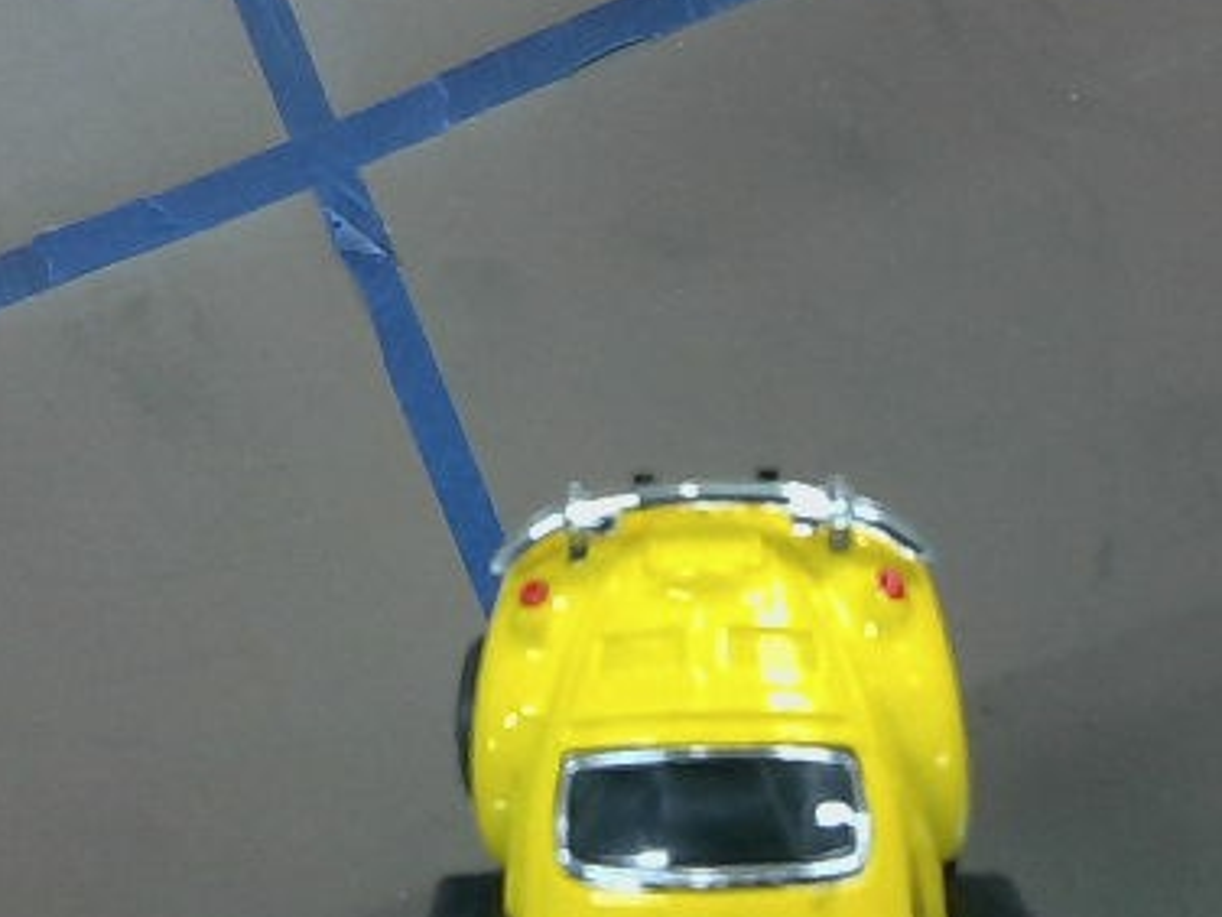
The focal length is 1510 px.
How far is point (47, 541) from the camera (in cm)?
31.5
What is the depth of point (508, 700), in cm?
14.2
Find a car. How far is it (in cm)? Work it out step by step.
Pixel: (716, 730)
Opposite edges: (482, 838), (963, 838)
Span in the image = 963 − 482 = 481 px
Physical span ≈ 4.5 cm
Depth = focal length × physical span ÷ span in the image = 1510 × 4.5 ÷ 481 = 14.1 cm
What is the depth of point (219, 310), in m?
0.305
